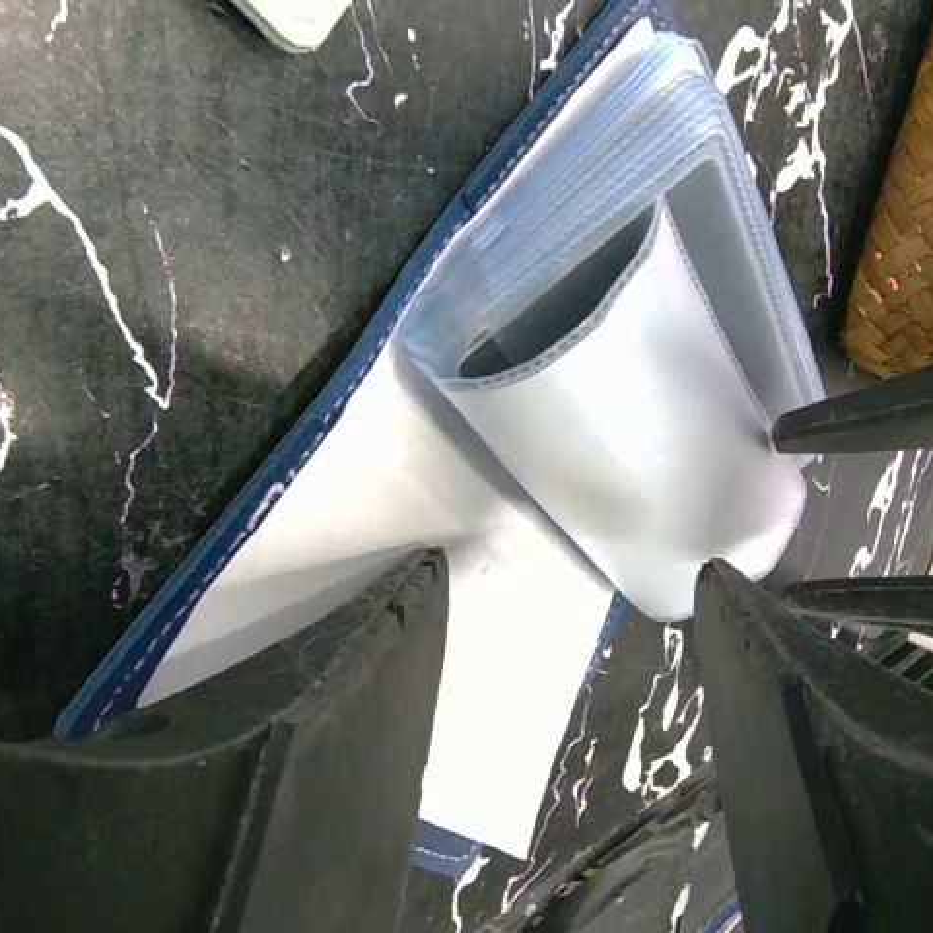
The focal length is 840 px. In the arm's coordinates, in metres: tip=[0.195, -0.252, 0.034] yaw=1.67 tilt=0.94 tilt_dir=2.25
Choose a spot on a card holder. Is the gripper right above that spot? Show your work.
Card holder: pixel (603, 397)
Going straight down, the gripper lands at: (493, 541)
Offset right in the picture ≈ 0.003 m
Offset up in the picture ≈ 0.034 m
Picture right, in the arm's axes = (cos(yaw), sin(yaw)) = (cos(1.67), sin(1.67)) = (-0.099, 0.995)
Picture up, in the arm's axes = (-sin(yaw), cos(yaw)) = (-0.995, -0.099)
Move = offset right × picture right + offset up × picture up = 0.003 × (-0.099, 0.995) + 0.034 × (-0.995, -0.099) = (-0.034, 0.000) m
Goal = tip + move = (0.195, -0.252) + (-0.034, 0.000) = (0.161, -0.252) m
Length of the move = √((-0.034)² + 0.000²) = 0.034 m
Lined up (within 0.02 m)? 0.034 ≥ 0.02, so no
